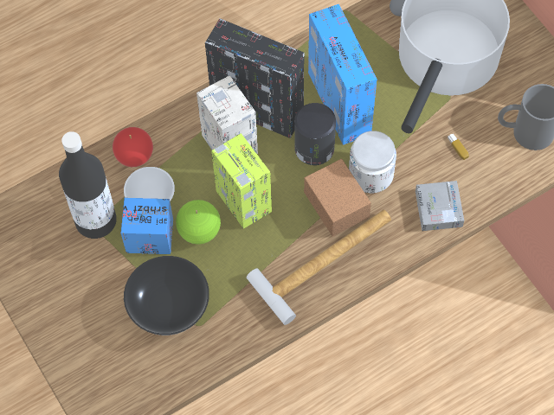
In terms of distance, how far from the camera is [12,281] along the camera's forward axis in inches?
95.70

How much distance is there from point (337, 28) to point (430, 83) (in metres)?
0.198

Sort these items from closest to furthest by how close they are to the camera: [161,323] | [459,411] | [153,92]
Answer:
[161,323] → [459,411] → [153,92]

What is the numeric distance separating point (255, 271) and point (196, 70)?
136.7cm

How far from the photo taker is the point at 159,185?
2504 mm

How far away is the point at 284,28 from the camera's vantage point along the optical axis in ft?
12.226

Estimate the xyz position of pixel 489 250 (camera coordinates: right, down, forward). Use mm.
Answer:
(533, 108, 3429)

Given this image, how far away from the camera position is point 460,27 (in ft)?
8.687

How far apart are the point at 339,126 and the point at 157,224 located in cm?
39.4

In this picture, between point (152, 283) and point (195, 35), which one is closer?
point (152, 283)

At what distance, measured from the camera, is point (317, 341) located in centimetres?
332.8

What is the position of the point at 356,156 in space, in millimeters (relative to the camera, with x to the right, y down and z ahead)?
(140, -90, 2419)

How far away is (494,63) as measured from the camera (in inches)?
100.27

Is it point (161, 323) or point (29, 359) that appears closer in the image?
point (161, 323)

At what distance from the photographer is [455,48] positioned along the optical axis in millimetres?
2626

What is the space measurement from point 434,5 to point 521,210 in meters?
0.746

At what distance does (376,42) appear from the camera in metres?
2.640

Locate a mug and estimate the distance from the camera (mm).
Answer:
(531, 126), 2463 mm
